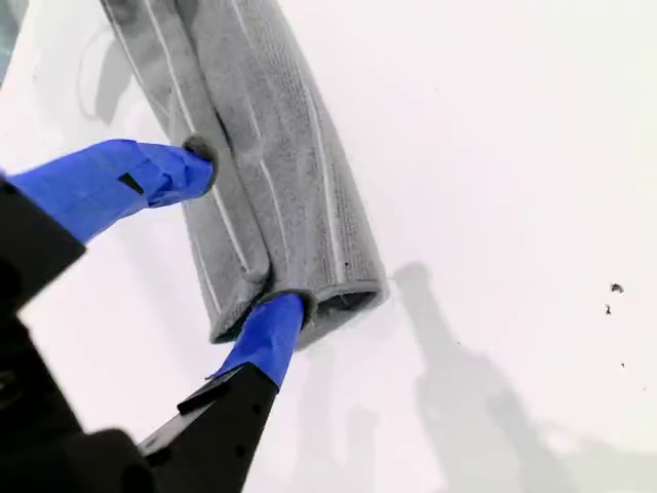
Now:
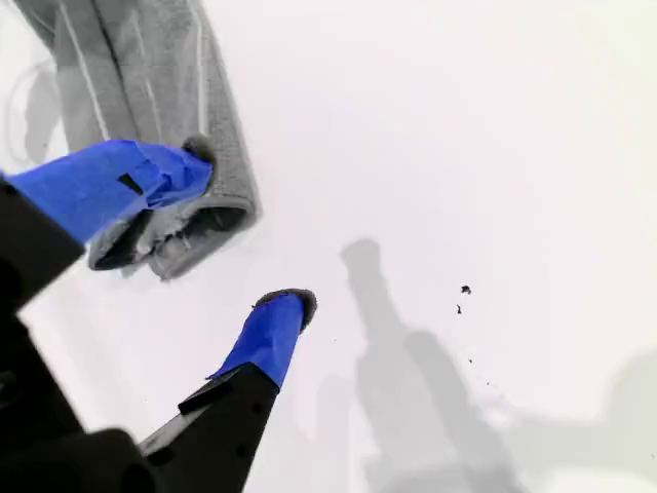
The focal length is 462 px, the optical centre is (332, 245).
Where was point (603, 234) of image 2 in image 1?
out of view
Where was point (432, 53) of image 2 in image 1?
[562, 55]
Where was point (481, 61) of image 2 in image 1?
[619, 60]
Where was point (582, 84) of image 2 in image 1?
out of view
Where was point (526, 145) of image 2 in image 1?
out of view
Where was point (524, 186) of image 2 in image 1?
out of view
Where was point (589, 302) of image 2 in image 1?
out of view
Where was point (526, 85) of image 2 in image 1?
out of view
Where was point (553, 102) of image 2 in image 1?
out of view
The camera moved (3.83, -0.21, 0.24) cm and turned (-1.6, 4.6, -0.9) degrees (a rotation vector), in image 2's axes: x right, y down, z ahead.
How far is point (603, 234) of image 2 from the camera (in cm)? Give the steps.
In image 1: out of view, so can't triangulate
Depth ≈ 16.1 cm
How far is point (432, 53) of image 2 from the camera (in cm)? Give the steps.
In image 1: (562, 55)
Lens distortion: small
Corrected for the turn = (562, 55) rotated by (1.6, -4.6, 0.9) degrees = (523, 50)
Disparity in x = 523 − 432 = 91 px
Pixels from centre = 523 − 332 = 191 px
Depth = (focal length × move right − pixels from centre × move ahead) / disparity = (462 × 3.83 − 191 × 0.24) / 91 = (1769.46 − 45.84) / 91 = 1723.62 / 91 = 18.9 cm
